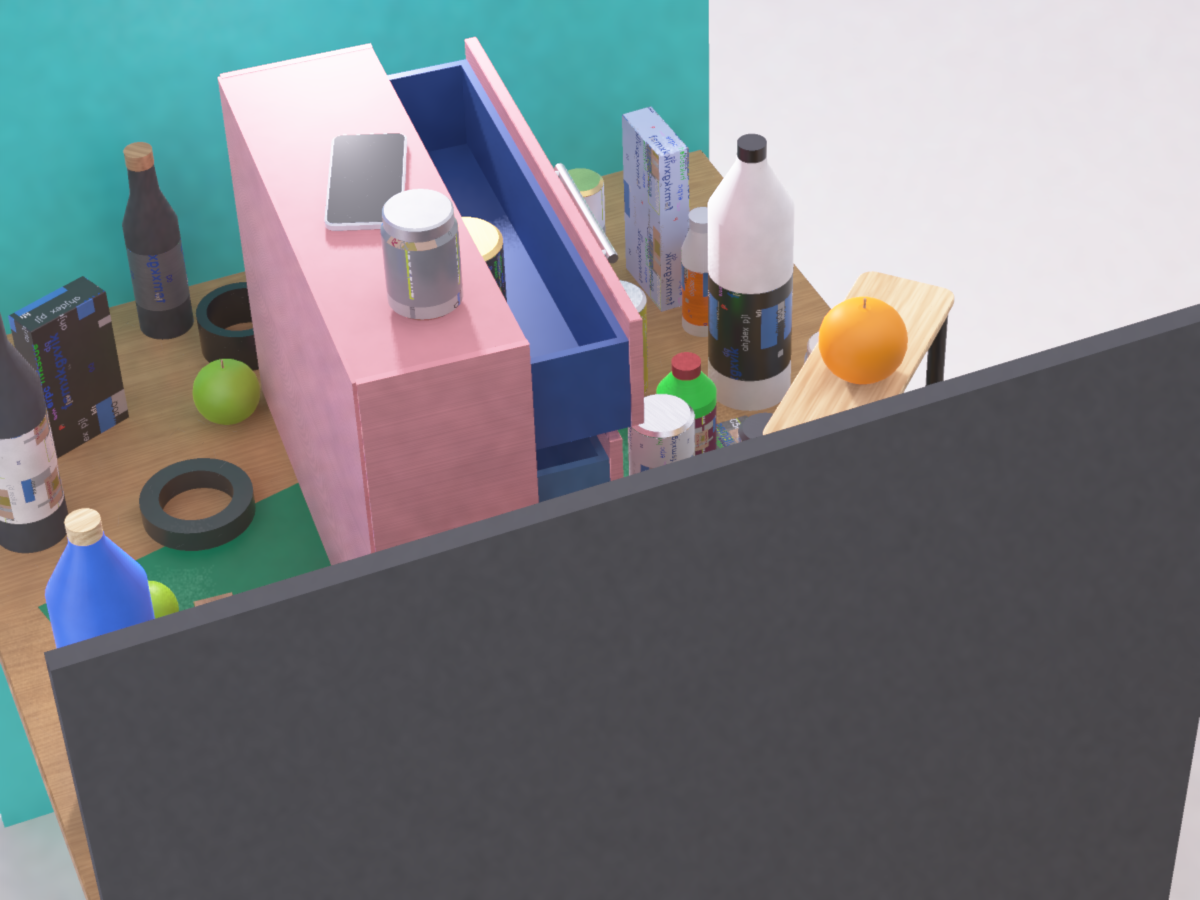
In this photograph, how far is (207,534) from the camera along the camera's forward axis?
267.2 centimetres

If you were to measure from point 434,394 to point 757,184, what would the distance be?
534mm

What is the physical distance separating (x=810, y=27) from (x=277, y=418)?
226.6 cm

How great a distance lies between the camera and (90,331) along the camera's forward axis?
274.8 centimetres

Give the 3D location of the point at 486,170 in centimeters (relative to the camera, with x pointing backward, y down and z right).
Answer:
(-268.4, -28.1, -11.4)

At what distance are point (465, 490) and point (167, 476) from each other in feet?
1.62

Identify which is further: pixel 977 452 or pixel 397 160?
pixel 397 160

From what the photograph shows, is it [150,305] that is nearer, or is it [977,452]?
[977,452]

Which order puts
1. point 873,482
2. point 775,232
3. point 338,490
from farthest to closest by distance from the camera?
point 775,232, point 338,490, point 873,482

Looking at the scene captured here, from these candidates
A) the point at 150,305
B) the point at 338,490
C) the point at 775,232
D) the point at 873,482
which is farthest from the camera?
the point at 150,305

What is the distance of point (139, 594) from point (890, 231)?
2278 mm

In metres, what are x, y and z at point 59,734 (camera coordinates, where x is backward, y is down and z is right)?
(-2.496, 0.266, -0.505)

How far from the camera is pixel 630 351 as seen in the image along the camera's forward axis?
7.673 ft

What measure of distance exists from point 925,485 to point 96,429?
107.0cm

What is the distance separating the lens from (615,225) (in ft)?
10.13

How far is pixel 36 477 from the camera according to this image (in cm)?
263.4

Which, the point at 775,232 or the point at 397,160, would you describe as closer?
the point at 397,160

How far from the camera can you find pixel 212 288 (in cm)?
301.8

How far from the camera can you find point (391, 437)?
7.528 ft

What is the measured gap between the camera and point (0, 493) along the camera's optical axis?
263.9 centimetres

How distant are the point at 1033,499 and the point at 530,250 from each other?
0.64 meters

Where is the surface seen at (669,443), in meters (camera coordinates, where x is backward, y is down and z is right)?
(-2.620, -0.006, 0.068)

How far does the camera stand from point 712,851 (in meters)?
2.27
